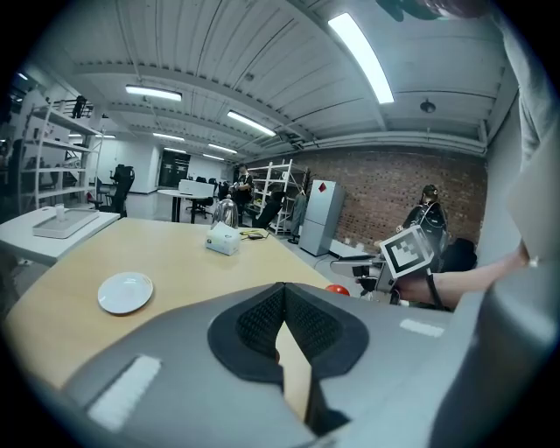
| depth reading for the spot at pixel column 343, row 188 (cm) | 256 |
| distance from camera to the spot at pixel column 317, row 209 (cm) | 256 |
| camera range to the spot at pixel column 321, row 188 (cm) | 249 |
